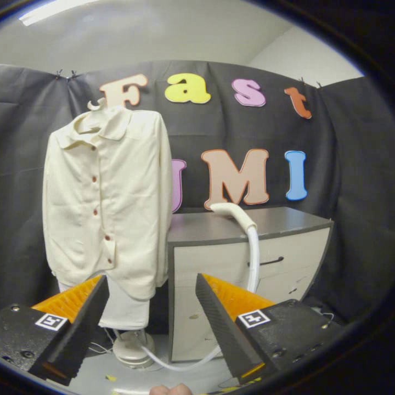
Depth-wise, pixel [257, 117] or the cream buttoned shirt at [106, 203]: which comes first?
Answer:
the cream buttoned shirt at [106, 203]
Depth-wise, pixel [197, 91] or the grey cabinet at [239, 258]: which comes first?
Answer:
the grey cabinet at [239, 258]
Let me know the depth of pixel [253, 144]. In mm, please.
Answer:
880 millimeters
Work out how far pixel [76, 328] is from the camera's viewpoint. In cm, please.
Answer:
5.0 centimeters
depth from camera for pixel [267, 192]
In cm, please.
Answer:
91.7 centimeters
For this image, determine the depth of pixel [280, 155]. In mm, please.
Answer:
906 millimeters
